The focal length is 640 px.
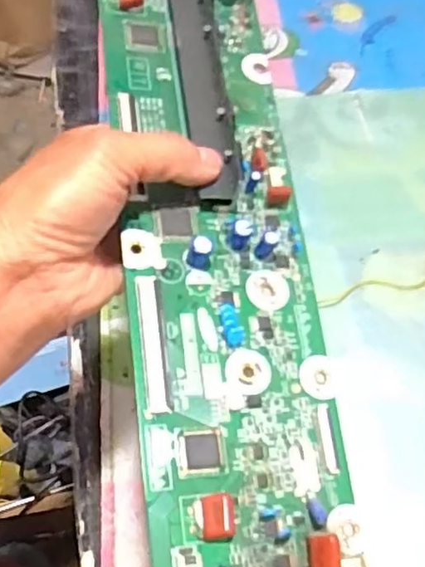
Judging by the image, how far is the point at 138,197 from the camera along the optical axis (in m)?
0.307

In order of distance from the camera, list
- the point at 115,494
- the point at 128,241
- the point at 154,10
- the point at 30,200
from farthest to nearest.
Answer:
the point at 115,494
the point at 154,10
the point at 128,241
the point at 30,200

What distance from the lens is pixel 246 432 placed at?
26.6 centimetres

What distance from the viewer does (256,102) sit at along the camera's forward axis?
354 millimetres

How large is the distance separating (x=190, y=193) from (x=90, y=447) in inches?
9.74

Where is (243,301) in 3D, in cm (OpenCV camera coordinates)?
(1.4, 0.9, 29.6)

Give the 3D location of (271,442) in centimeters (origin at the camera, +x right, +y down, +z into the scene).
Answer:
(2.5, 6.8, 26.6)

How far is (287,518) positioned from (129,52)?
247 mm

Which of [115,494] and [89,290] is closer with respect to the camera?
[89,290]

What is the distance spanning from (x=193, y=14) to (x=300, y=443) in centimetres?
23.2

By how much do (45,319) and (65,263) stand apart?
1.02 inches

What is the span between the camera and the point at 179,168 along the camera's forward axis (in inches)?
11.48

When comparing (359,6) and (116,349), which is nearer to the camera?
(116,349)

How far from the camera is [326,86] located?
72.0 cm

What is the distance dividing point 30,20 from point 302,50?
22.76 inches

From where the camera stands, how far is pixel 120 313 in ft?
1.792

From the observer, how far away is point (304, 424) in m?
0.273

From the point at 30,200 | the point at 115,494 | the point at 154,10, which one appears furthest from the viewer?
the point at 115,494

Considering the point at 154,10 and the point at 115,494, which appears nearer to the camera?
the point at 154,10

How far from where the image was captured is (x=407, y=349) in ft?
1.679

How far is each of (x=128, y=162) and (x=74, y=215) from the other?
33 millimetres

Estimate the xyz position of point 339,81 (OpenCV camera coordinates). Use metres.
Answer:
(0.137, -0.211, 0.721)

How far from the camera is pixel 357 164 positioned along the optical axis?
2.108 ft
